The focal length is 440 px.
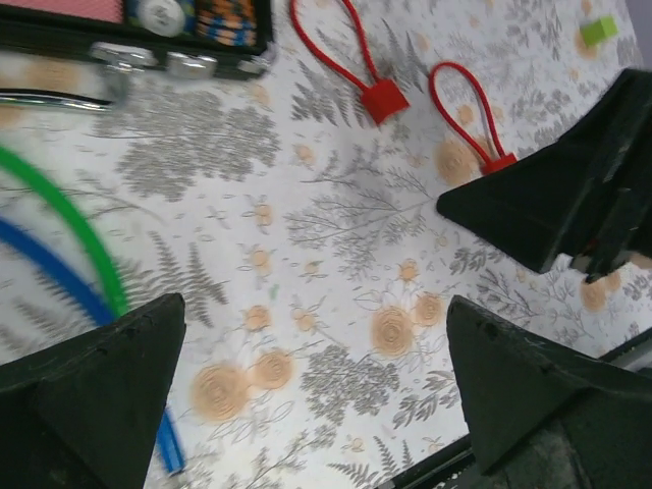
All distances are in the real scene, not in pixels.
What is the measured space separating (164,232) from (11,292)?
9.6cm

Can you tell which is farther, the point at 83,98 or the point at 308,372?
the point at 308,372

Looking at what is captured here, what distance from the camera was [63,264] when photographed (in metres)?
0.26

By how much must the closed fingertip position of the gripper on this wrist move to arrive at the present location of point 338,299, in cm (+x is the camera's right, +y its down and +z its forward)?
(1.5, 2.3, 20.0)

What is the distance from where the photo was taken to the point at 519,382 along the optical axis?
0.308 feet

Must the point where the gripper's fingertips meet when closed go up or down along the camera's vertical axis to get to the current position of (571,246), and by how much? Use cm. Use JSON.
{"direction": "up", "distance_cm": 2.0}

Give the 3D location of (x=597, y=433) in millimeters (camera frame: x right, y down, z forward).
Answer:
(42, 29, 68)

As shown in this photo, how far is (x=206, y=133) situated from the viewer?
322 millimetres

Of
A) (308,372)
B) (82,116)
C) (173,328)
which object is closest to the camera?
(173,328)

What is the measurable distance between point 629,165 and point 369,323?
21.0 centimetres

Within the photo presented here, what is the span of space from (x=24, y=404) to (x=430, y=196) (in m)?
0.37

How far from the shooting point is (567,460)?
7.5 centimetres

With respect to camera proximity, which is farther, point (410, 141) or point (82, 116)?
point (410, 141)

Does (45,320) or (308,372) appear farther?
(308,372)

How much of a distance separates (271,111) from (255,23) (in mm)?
63

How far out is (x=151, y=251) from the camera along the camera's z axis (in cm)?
29.5

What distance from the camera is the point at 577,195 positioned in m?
0.20

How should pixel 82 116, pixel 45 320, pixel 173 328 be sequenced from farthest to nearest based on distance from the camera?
pixel 82 116 → pixel 45 320 → pixel 173 328

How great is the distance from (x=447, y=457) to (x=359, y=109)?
1.013 ft

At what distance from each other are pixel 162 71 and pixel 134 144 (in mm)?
54

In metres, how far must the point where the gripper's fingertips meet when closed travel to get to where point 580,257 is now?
0.15

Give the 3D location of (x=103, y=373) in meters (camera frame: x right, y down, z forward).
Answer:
(-0.048, 0.028, 0.092)

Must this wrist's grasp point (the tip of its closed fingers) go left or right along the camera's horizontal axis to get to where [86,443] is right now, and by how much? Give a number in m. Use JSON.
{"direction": "left", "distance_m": 0.043}

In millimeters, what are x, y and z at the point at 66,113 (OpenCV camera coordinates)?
(-171, -86, 285)

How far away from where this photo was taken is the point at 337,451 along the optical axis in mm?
330

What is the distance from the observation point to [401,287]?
14.77 inches

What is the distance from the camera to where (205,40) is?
0.29m
